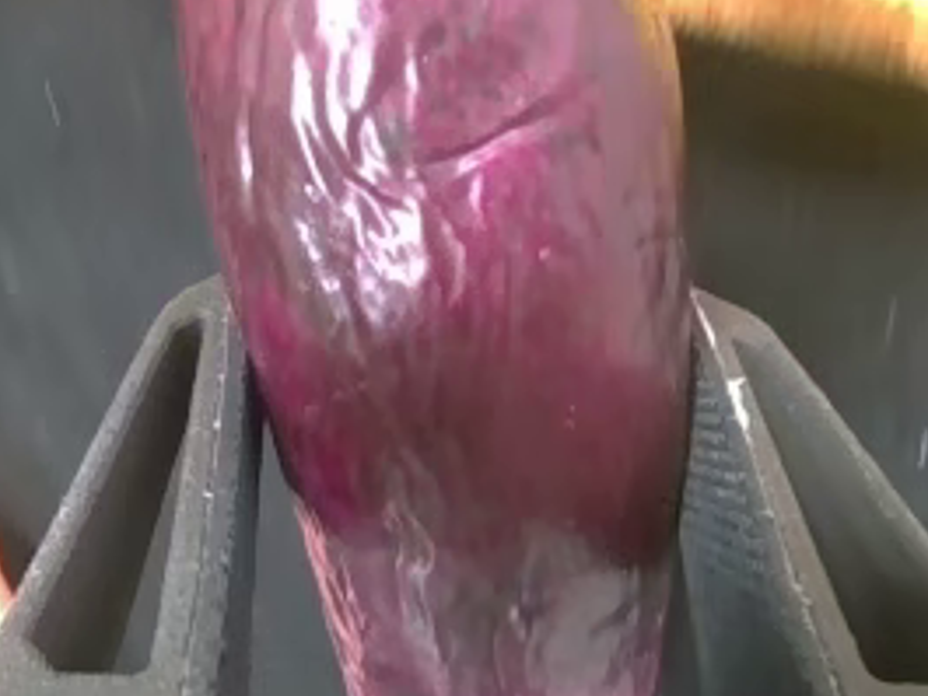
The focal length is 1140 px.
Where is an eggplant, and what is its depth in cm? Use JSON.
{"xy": [425, 33], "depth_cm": 8.5}
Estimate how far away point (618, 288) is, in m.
0.096
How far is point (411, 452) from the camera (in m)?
0.101
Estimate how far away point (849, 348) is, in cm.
22.6
